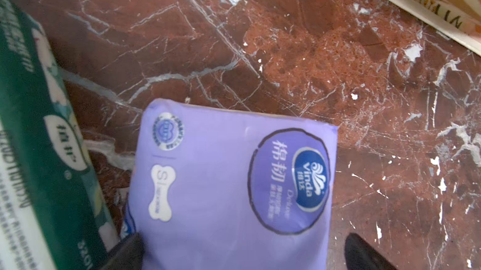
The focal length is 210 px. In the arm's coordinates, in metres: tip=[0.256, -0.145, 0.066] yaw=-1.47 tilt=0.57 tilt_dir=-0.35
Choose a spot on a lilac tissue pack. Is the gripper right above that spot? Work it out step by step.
Lilac tissue pack: at (232, 187)
Going straight down, the gripper lands at: (245, 245)
Error right in the image: about -0.007 m
Error up in the image: about 0.026 m
Image right, in the arm's axes = (cos(yaw), sin(yaw)) = (cos(-1.47), sin(-1.47)) = (0.101, -0.995)
Image up, in the arm's axes = (-sin(yaw), cos(yaw)) = (0.995, 0.101)
Move = error right * image right + error up * image up = -0.007 * (0.101, -0.995) + 0.026 * (0.995, 0.101) = (0.025, 0.010) m
Goal = tip + move = (0.256, -0.145) + (0.025, 0.010) = (0.281, -0.135) m
Distance to move = sqrt(0.025^2 + 0.010^2) = 0.027 m
Lined up (within 0.02 m)? 0.027 >= 0.02, so no
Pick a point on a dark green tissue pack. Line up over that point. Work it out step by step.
Dark green tissue pack: at (13, 123)
Going straight down, the gripper lands at: (245, 245)
Error right in the image: about -0.089 m
Error up in the image: about 0.051 m
Image right, in the arm's axes = (cos(yaw), sin(yaw)) = (cos(-1.47), sin(-1.47)) = (0.101, -0.995)
Image up, in the arm's axes = (-sin(yaw), cos(yaw)) = (0.995, 0.101)
Move = error right * image right + error up * image up = -0.089 * (0.101, -0.995) + 0.051 * (0.995, 0.101) = (0.042, 0.094) m
Goal = tip + move = (0.256, -0.145) + (0.042, 0.094) = (0.298, -0.051) m
Distance to move = sqrt(0.042^2 + 0.094^2) = 0.103 m
Already lined up (within 0.02 m)? 0.103 >= 0.02, so no
